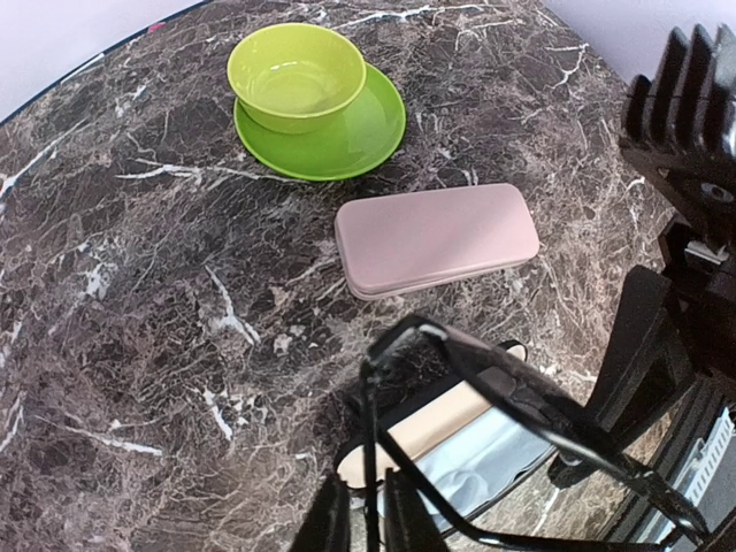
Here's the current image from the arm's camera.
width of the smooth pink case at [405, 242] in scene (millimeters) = 72
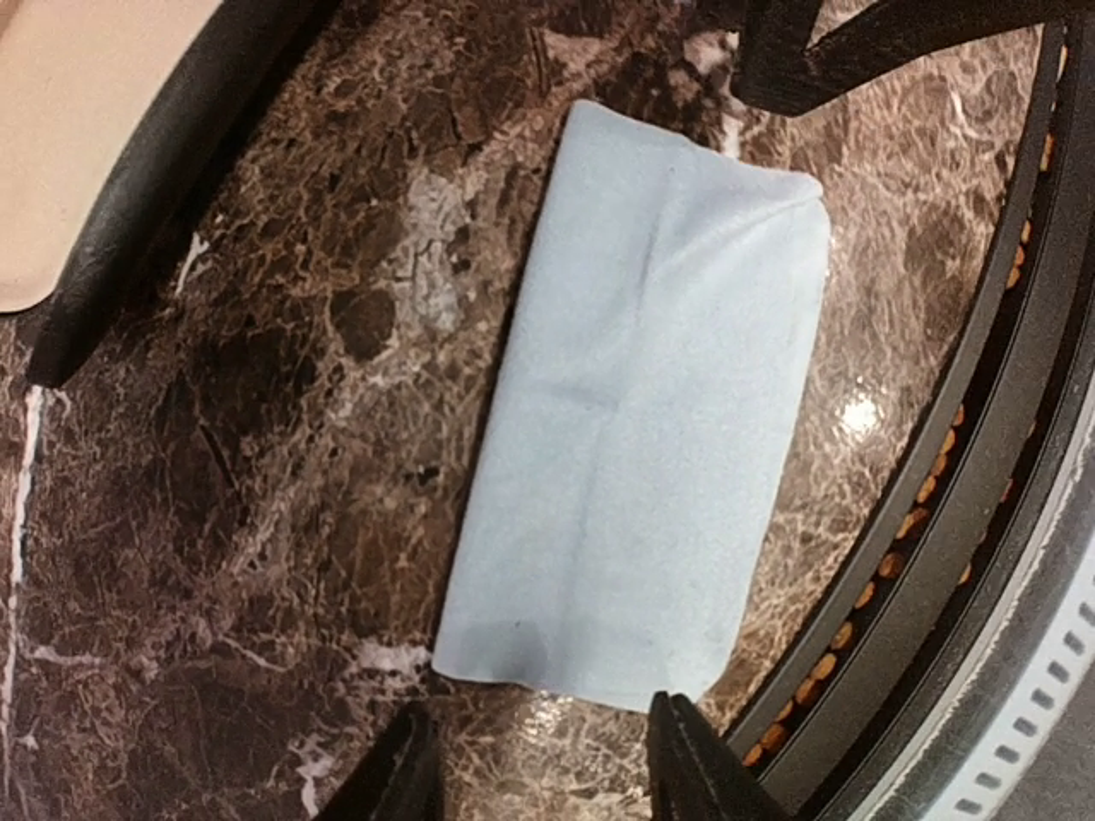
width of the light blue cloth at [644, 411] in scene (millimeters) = 68
